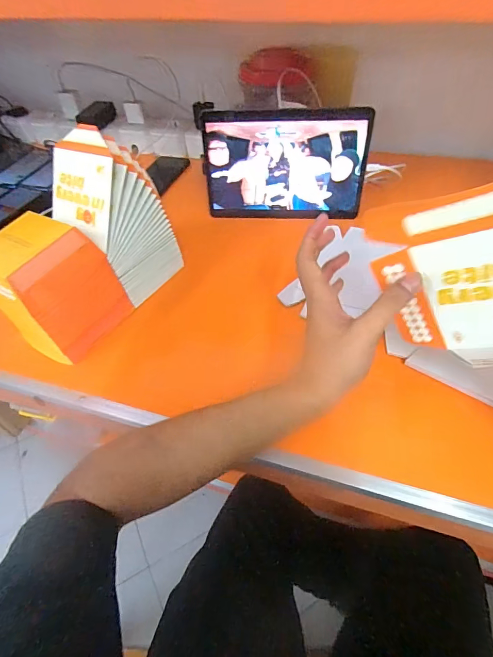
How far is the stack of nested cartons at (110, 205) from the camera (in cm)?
47.4
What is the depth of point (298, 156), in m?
0.576
